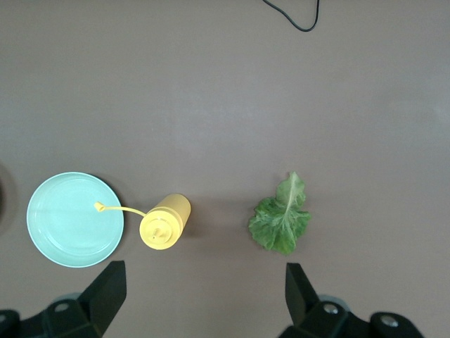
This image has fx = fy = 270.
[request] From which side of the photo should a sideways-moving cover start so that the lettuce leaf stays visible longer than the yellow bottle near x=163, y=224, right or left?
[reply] left
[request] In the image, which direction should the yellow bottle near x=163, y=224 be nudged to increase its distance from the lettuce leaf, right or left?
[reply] left
